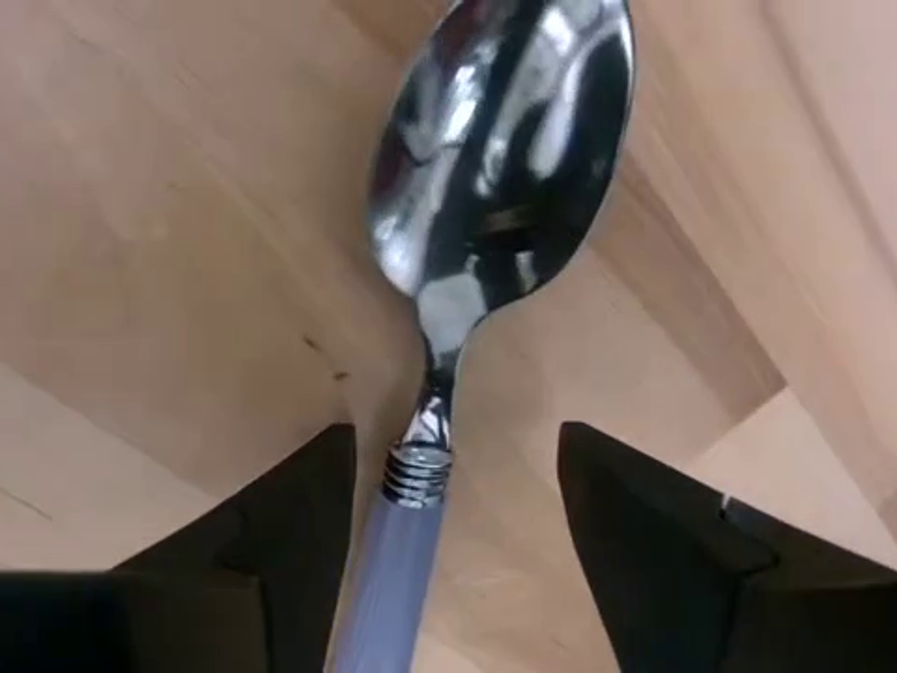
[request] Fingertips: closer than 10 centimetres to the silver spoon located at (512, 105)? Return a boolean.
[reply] true
